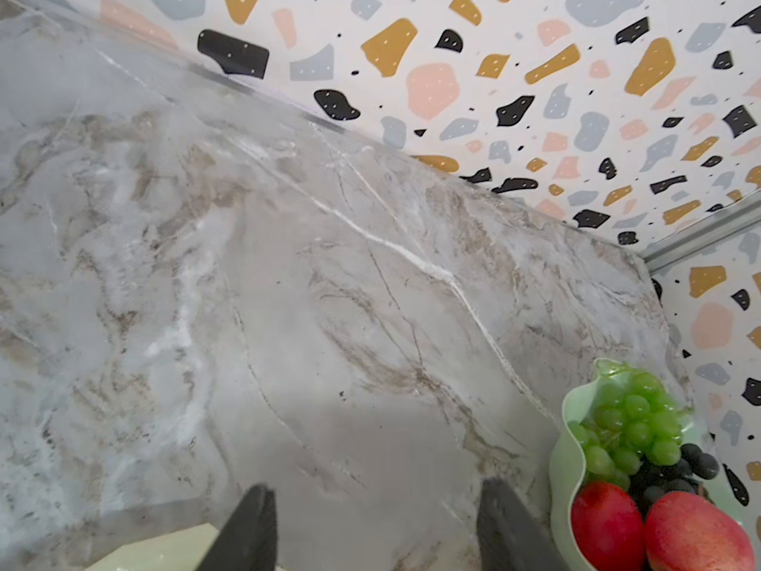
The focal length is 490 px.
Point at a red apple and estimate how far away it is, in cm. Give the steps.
Position in the image: (608, 526)
Edges: (577, 546), (641, 518)
Apparent span = √((641 − 577)² + (546 − 518)²) = 70 px
Physical span ≈ 4.9 cm
Depth = focal length × physical span ÷ apparent span = 490 × 4.9 ÷ 70 = 34.3 cm
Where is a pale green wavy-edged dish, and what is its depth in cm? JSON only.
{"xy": [569, 462], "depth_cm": 34.7}
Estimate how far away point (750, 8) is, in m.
0.414
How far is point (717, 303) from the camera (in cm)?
68.5
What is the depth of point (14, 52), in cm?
29.5
